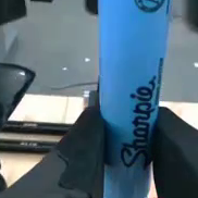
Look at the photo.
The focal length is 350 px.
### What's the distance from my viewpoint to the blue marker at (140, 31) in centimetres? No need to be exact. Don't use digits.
Eight centimetres

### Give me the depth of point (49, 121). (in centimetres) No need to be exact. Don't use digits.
Seventy-eight centimetres

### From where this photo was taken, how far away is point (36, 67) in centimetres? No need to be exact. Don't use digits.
Two hundred forty-seven centimetres

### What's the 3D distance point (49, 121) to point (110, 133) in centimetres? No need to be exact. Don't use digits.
Seventy centimetres

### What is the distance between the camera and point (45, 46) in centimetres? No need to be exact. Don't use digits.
Two hundred seventy-one centimetres

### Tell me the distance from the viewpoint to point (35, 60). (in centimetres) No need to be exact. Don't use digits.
Two hundred fifty-five centimetres

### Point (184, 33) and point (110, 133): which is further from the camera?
Point (184, 33)

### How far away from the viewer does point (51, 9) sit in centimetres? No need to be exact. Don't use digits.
Three hundred twenty-two centimetres

